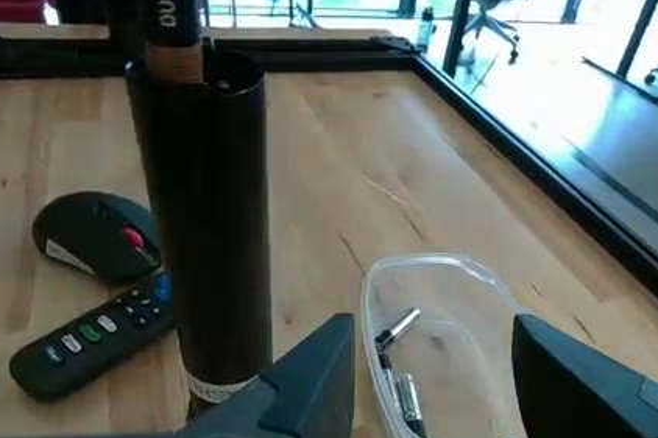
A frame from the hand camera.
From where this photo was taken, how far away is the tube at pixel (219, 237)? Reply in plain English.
Somewhere near 15.0 cm.
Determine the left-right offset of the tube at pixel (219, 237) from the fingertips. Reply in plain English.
Just about 6.4 cm to the left.
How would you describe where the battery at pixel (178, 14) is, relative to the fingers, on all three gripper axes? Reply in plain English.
6.2 cm to the left, 6.6 cm up and 3.4 cm forward in the hand's frame.
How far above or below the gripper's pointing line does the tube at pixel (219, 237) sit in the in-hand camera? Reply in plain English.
Target offset 0.6 cm up.
